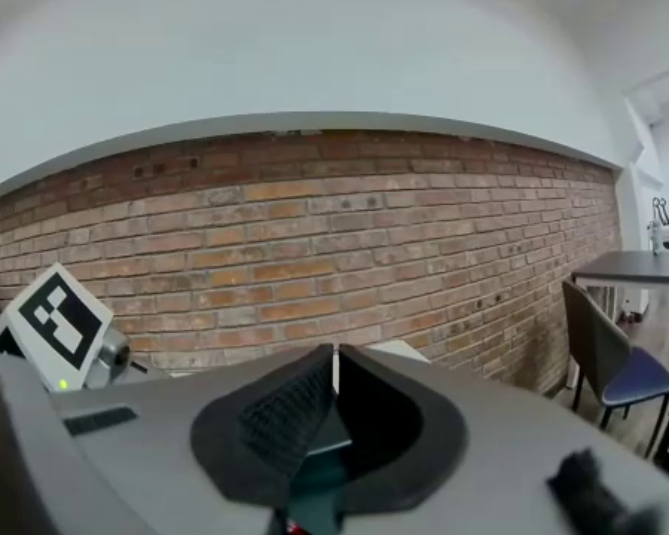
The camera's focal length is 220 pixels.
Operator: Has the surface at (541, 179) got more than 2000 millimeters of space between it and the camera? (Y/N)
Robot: N
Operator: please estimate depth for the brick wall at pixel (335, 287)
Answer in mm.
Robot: 675 millimeters
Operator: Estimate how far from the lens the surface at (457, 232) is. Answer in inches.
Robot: 29.6 inches
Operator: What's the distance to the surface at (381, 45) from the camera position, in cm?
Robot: 51.2 centimeters
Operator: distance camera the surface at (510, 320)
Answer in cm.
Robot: 84.5 centimeters
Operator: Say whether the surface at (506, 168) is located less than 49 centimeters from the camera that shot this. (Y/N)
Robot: N
